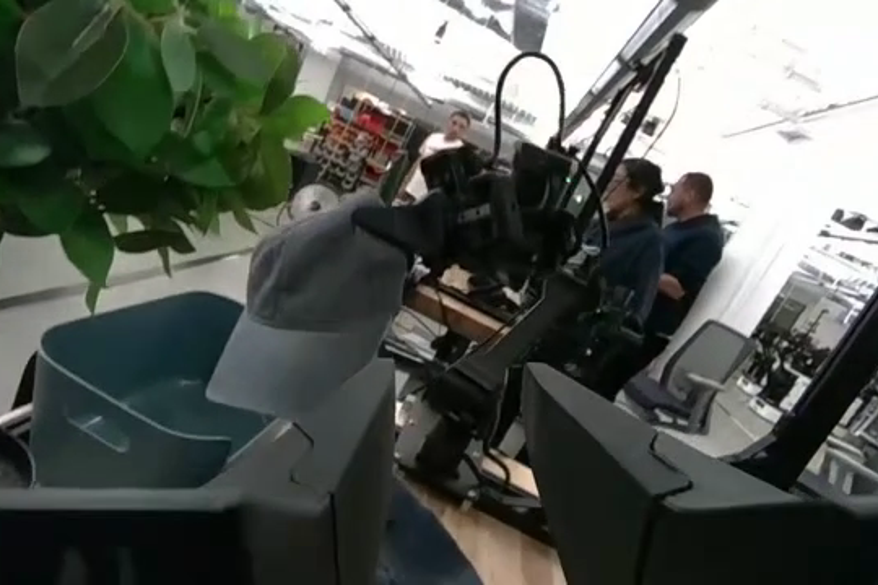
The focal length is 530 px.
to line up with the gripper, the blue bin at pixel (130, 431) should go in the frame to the right.
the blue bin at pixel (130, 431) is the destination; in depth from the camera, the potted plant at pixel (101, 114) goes farther
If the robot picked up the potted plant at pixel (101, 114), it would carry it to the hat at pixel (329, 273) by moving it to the right in the frame.
